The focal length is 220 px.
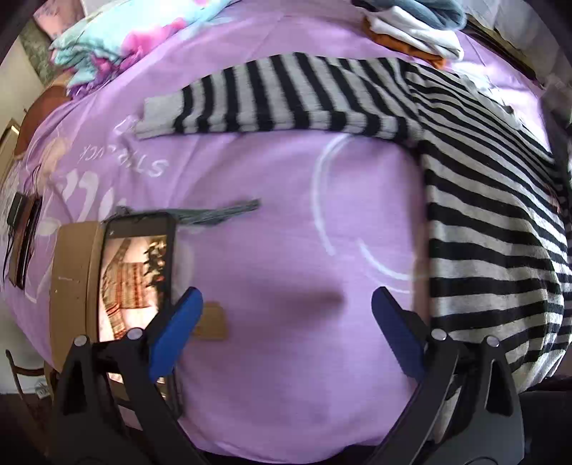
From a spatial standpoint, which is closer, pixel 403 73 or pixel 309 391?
pixel 309 391

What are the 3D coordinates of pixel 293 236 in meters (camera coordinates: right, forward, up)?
(0.005, 0.153, -0.004)

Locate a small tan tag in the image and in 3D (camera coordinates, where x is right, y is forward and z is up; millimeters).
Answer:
[213, 322], at (-50, 135, -62)

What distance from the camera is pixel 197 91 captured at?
20.3cm

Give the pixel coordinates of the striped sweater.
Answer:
(493, 229)

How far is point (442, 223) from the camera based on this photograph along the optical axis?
0.148 meters

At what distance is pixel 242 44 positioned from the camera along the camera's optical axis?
240mm

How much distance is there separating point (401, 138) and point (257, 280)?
6.85 inches

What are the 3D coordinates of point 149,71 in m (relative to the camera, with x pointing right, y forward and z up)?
(-0.230, 0.239, 0.267)

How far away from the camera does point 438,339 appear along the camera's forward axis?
0.202 feet

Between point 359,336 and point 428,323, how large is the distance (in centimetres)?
5.9

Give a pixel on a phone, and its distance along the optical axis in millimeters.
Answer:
(138, 275), 137 millimeters

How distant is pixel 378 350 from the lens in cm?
12.7

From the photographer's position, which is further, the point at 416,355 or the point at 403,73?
the point at 403,73

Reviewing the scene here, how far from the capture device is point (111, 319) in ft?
0.403

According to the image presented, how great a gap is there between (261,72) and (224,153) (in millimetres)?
111

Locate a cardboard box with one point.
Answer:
(73, 286)

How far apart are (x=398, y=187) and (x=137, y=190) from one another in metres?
0.235

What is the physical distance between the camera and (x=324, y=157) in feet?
0.563

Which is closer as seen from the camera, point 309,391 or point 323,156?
point 309,391

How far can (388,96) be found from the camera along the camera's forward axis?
0.181m
